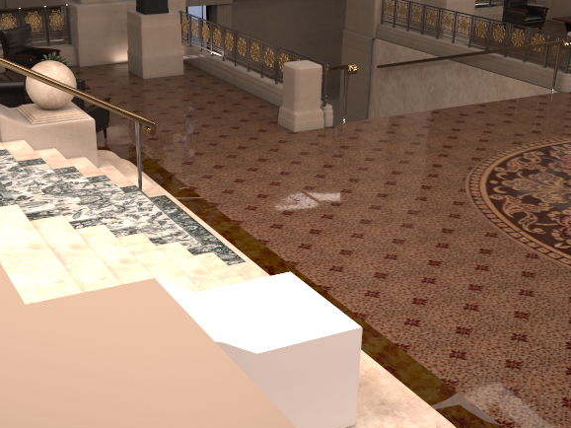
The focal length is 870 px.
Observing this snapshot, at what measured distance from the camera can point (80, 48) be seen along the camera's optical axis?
48.4ft

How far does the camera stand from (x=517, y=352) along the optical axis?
626 centimetres

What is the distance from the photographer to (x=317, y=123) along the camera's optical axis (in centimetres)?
1152

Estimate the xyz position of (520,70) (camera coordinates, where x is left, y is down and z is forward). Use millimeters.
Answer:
(-3706, -2243, 14312)

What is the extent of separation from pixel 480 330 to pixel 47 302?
3.34m

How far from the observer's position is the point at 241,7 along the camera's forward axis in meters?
24.0

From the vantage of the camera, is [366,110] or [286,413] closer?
[286,413]

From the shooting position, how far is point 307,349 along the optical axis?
15.5ft

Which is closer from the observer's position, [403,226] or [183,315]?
[183,315]

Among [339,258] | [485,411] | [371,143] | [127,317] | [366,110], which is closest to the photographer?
[127,317]

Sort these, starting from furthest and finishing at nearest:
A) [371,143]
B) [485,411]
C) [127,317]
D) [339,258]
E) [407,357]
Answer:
[371,143] > [339,258] > [407,357] > [485,411] > [127,317]

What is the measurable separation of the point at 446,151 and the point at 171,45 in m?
5.44

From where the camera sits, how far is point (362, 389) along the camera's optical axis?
548 cm

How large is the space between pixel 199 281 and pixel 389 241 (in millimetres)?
2489

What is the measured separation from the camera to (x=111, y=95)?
13.1 meters

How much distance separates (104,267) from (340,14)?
21183mm

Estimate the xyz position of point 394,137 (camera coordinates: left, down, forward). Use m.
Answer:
(-1.38, -0.95, 11.24)

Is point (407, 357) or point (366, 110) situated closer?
point (407, 357)

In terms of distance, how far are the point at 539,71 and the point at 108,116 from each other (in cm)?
690

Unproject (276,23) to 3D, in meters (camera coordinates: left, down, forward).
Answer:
(0.27, -5.23, 24.70)

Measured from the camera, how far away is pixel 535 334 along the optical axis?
21.4 ft

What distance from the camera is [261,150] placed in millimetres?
10649

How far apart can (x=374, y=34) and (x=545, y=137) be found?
6.91 metres
